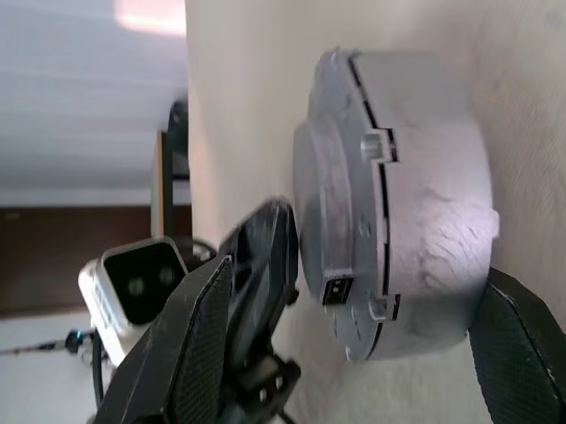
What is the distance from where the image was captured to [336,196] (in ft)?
0.317

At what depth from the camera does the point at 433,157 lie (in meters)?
0.081

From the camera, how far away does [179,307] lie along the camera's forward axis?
8.0 cm

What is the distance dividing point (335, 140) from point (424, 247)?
35 mm

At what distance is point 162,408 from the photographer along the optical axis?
0.061 m

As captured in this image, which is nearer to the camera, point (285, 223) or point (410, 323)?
point (410, 323)

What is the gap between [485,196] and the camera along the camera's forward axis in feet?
0.270

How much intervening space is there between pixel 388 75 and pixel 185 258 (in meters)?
0.161

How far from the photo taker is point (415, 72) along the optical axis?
98mm

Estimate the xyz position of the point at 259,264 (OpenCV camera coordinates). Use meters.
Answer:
(-0.008, 0.018, 0.146)

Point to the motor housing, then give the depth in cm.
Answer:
(427, 231), 7.9 cm

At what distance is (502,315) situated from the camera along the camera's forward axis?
0.250 feet

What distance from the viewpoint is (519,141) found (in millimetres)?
117

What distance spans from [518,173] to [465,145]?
0.045 meters

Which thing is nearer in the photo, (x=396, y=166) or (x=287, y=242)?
(x=396, y=166)

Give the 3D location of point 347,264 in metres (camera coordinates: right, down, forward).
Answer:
(0.015, 0.012, 0.097)

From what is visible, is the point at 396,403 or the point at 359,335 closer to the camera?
the point at 359,335

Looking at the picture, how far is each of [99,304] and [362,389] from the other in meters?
0.138
